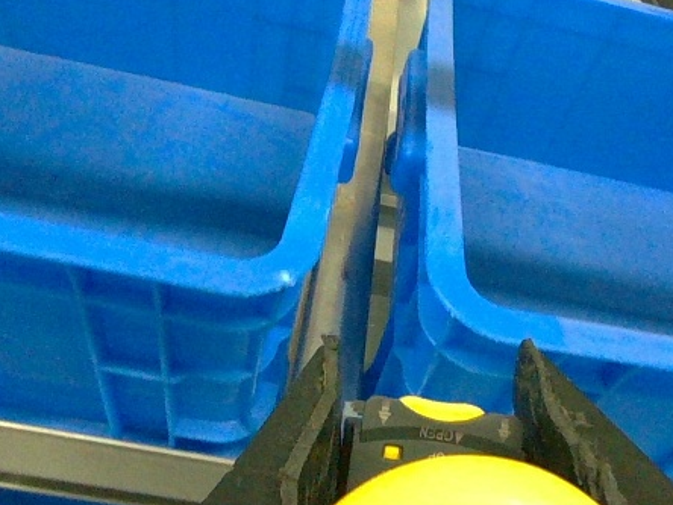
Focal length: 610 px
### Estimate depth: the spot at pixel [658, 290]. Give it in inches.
18.6 in

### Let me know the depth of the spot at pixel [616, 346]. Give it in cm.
20.9 cm

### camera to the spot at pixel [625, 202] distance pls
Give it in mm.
525 mm

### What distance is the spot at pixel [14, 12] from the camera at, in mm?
488 mm

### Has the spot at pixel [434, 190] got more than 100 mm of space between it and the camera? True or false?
true

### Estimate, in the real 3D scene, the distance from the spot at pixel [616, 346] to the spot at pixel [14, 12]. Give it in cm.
49.7 cm

